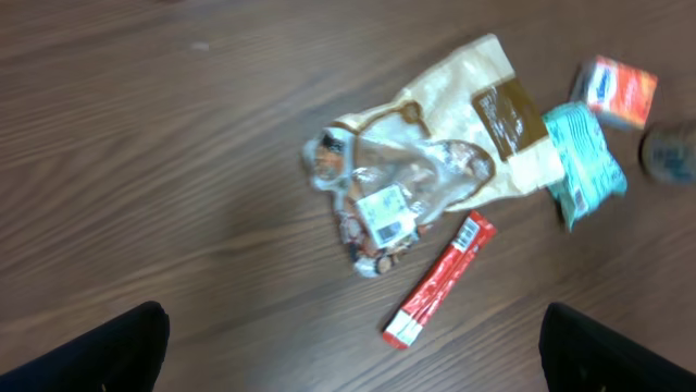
> need width of the red stick pack
I need it in centimetres.
3cm.
> What is the real-world size of the red stick pack at its longest (centimetres)?
16cm.
> Estimate the distance between the camera and the red stick pack. I need it in centimetres.
35cm.
